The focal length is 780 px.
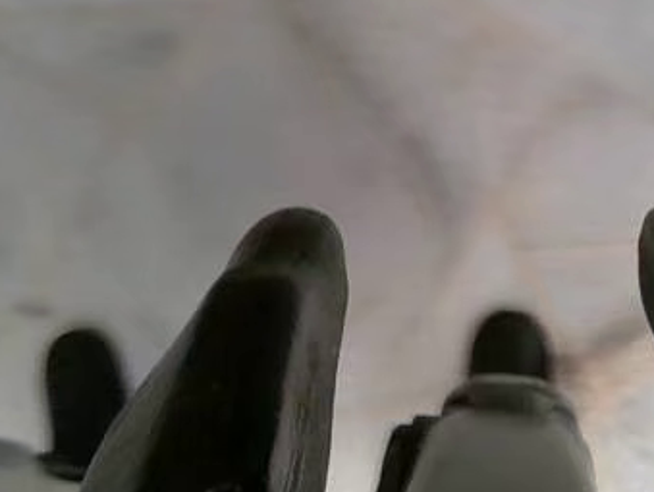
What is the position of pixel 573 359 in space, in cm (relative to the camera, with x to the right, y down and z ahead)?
(20.6, 9.5, 63.7)

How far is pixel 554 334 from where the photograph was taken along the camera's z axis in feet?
2.10

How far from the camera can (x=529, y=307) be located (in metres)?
0.64

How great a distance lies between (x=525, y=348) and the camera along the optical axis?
0.63 metres

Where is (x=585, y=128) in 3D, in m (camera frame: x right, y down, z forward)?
(0.219, -0.099, 0.634)

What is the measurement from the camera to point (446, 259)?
2.152ft

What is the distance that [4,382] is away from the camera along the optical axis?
2.418ft

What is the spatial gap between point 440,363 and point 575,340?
0.11 metres

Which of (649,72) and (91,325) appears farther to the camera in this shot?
(91,325)

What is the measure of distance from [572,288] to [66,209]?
0.46 m

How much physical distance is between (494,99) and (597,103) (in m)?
0.09

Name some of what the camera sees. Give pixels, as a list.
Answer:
- marble floor (375, 14)

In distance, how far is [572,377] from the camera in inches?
25.09

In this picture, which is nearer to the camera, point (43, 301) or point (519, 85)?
point (519, 85)

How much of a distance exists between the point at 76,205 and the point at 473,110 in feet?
1.22

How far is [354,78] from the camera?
67.2 cm

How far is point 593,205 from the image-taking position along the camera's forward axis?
63.3cm
